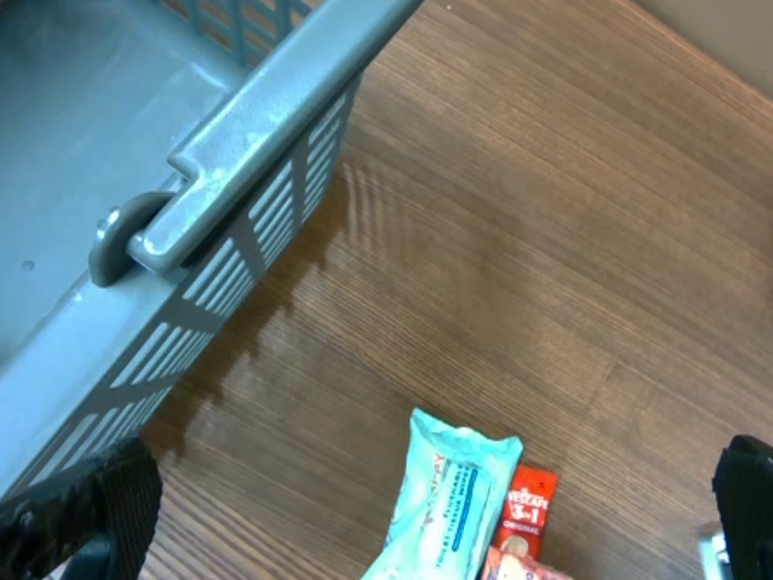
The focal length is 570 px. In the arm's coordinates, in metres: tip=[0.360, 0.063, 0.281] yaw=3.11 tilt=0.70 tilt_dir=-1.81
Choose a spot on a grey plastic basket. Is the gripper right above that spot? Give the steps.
Grey plastic basket: at (70, 79)
Where the gripper would land: (360, 416)
Offset right in the image ≈ -0.199 m
Offset up in the image ≈ 0.213 m
Image right, in the arm's axes = (cos(yaw), sin(yaw)) = (cos(3.11), sin(3.11)) = (-1.000, 0.032)
Image up, in the arm's axes = (-sin(yaw), cos(yaw)) = (-0.032, -1.000)
Move = offset right × image right + offset up × image up = -0.199 × (-1.000, 0.032) + 0.213 × (-0.032, -1.000) = (0.192, -0.219) m
Target = tip + move = (0.360, 0.063) + (0.192, -0.219) = (0.552, -0.156) m
Distance to move = √(0.192² + (-0.219)²) = 0.291 m
Lined up (within 0.02 m)? 0.291 ≥ 0.02, so no
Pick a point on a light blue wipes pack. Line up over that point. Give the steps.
Light blue wipes pack: at (461, 466)
Where the gripper would land: (360, 416)
Offset right in the image ≈ 0.066 m
Offset up in the image ≈ -0.030 m
Image right, in the arm's axes = (cos(yaw), sin(yaw)) = (cos(3.11), sin(3.11)) = (-1.000, 0.032)
Image up, in the arm's axes = (-sin(yaw), cos(yaw)) = (-0.032, -1.000)
Move = offset right × image right + offset up × image up = 0.066 × (-1.000, 0.032) + (-0.030) × (-0.032, -1.000) = (-0.065, 0.032) m
Target = tip + move = (0.360, 0.063) + (-0.065, 0.032) = (0.295, 0.095) m
Distance to move = √((-0.065)² + 0.032²) = 0.072 m
Lined up before the move (within 0.02 m)? 0.072 ≥ 0.02, so no
